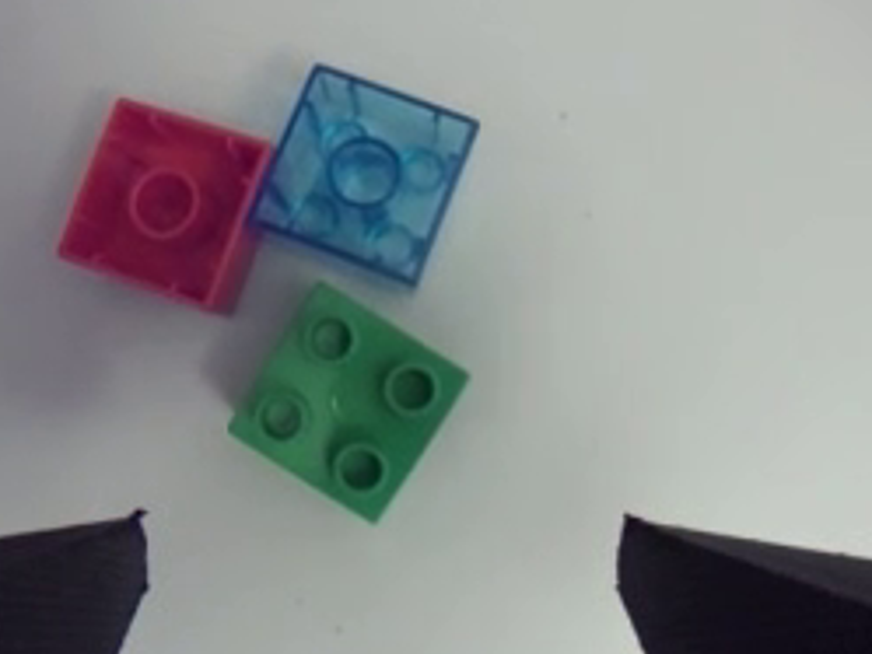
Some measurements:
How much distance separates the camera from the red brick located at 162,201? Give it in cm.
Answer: 13.9
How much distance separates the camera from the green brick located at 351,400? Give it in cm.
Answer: 13.6
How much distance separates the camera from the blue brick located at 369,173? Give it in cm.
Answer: 13.8
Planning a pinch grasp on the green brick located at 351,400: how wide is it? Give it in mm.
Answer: 31
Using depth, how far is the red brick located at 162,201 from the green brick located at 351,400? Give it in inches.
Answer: 2.0
